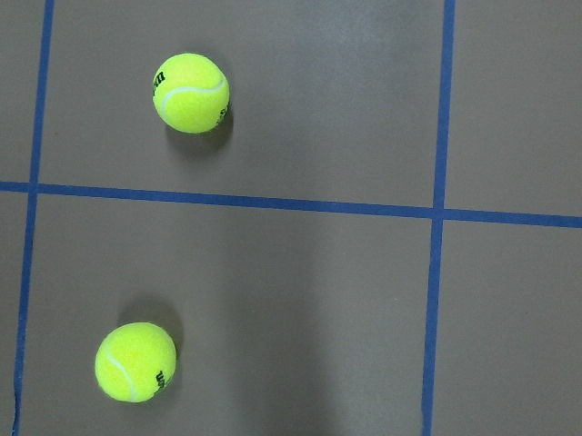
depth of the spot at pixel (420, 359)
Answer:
15.3 inches.
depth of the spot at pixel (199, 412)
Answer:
16.1 inches.
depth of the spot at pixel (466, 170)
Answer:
15.2 inches.
